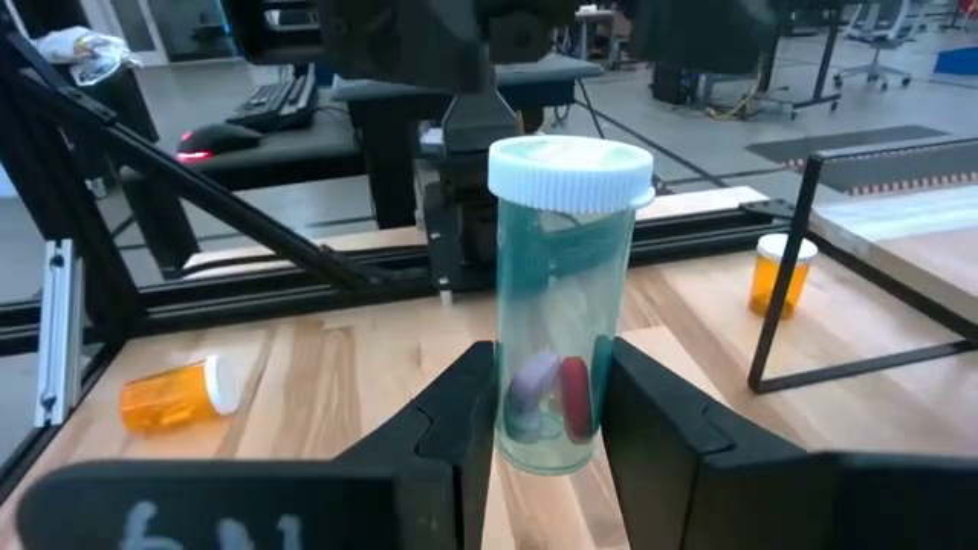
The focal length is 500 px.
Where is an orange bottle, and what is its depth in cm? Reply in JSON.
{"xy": [185, 396], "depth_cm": 35.8}
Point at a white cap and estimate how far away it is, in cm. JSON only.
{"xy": [572, 174], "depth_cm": 7.2}
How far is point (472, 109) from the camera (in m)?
0.437
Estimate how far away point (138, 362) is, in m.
0.438
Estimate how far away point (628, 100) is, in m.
4.840
